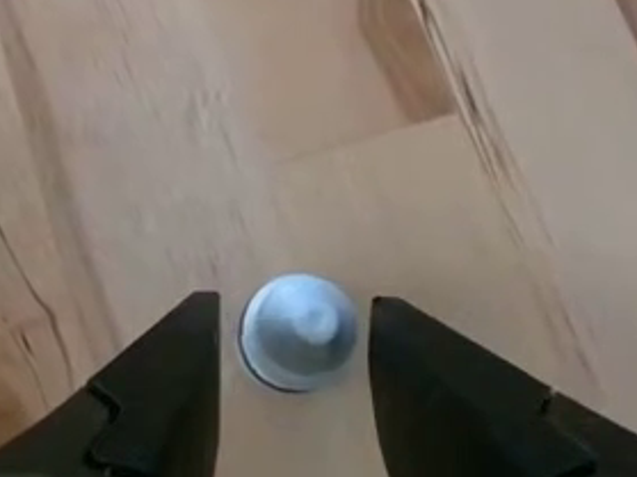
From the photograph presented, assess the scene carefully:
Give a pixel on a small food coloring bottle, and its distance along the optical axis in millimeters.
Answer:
(300, 332), 98 millimeters

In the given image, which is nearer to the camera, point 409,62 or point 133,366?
point 133,366

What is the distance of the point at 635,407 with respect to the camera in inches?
5.98

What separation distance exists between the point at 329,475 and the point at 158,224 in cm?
5.8

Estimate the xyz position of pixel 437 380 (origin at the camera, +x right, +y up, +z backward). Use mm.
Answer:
(12, -15, -82)

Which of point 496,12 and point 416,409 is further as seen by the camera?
point 496,12

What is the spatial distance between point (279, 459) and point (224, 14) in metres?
0.092

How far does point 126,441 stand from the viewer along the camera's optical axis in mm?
63

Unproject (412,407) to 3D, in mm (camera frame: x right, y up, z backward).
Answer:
(11, -20, -90)

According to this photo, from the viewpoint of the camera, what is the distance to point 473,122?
0.160 meters

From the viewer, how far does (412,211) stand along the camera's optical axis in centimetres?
15.4

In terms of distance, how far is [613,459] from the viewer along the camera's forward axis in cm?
6.6

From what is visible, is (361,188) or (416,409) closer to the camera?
(416,409)

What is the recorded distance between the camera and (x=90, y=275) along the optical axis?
143mm

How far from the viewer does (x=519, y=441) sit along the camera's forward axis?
0.069m

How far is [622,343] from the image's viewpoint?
6.07 inches

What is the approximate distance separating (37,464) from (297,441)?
0.290 feet

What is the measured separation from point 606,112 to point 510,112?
0.068 ft
